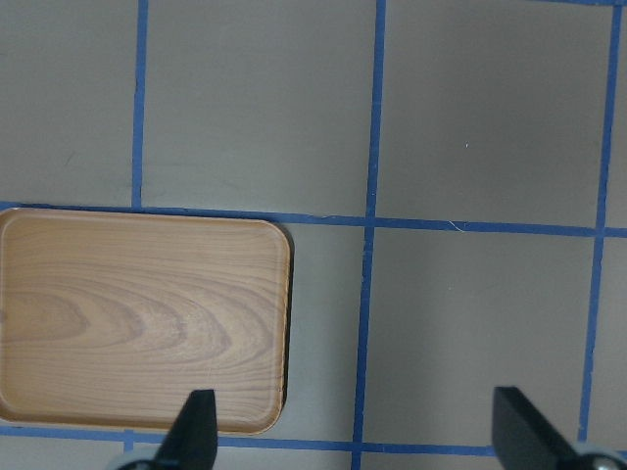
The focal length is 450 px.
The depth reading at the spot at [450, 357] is 19.1 inches.
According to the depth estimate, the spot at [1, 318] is 18.7 inches from the camera.
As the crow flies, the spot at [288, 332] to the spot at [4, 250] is 12.1 inches.
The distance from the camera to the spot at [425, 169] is 18.7 inches.
